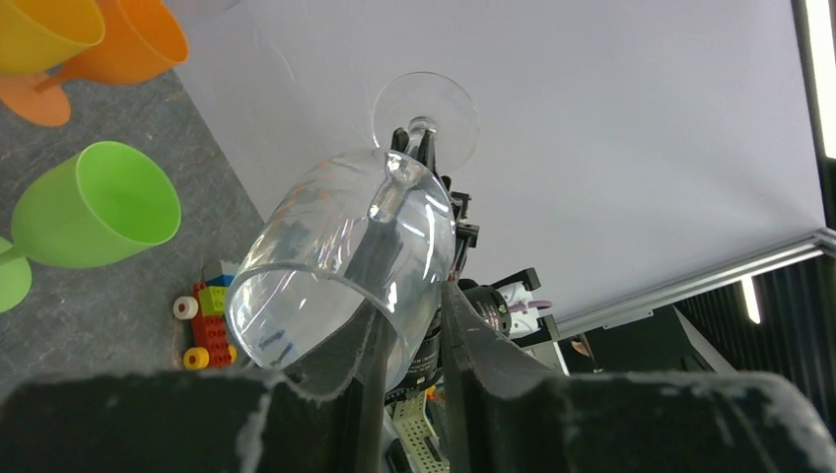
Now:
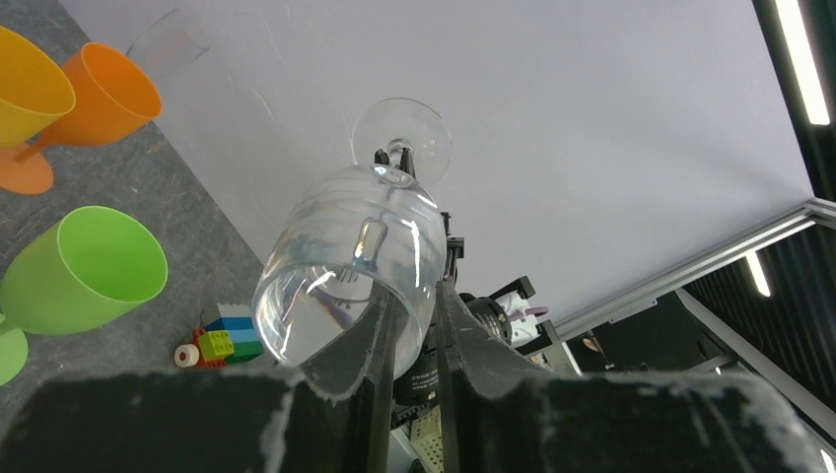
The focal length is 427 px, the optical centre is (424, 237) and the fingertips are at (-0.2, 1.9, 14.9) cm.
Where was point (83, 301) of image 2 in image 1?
[96, 235]
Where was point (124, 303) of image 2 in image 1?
[136, 243]
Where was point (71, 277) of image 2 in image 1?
[86, 209]
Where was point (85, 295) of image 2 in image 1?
[99, 229]
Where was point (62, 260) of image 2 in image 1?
[79, 192]
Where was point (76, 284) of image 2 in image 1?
[90, 217]
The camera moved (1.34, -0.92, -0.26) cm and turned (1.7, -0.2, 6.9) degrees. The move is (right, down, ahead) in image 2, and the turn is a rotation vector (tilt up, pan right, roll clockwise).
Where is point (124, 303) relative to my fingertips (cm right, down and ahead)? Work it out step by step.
Same point in image 1: (136, 243)
Lens distortion: small
With the camera's turn undone = (136, 243) rotated by (-1.7, 0.2, -6.9) degrees = (141, 290)
Parallax in x = 141 - 124 = 17 px
Pixels from centre = 141 - 424 = -283 px
Depth = (focal length · move right - pixels from centre · move ahead) / parallax = (427 · 1.34 - (-283) · (-0.26)) / 17 = (572.18 - 73.58) / 17 = 498.6 / 17 = 29.3 cm
Right of the camera ≈ -20.8 cm
Down from the camera ≈ 4.5 cm
Offset = (right, down, depth) - fingertips = (-20.8, 4.5, 29.3) - (-0.2, 1.9, 14.9) = (-20.6, 2.6, 14.4) cm
Between the fingers? no
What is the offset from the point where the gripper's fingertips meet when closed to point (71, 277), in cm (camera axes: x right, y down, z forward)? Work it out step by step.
Same point in image 1: (86, 209)
Lens distortion: small
With the camera's turn undone = (86, 209) rotated by (-1.7, 0.2, -6.9) degrees = (88, 262)
Parallax in x = 88 - 71 = 17 px
Pixels from centre = 88 - 424 = -336 px
Depth = (focal length · move right - pixels from centre · move ahead) / parallax = (427 · 1.34 - (-336) · (-0.26)) / 17 = (572.18 - 87.36) / 17 = 484.82 / 17 = 28.5 cm
Right of the camera ≈ -23.9 cm
Down from the camera ≈ 2.7 cm
Offset = (right, down, depth) - fingertips = (-23.9, 2.7, 28.5) - (-0.2, 1.9, 14.9) = (-23.7, 0.8, 13.6) cm
Between the fingers? no
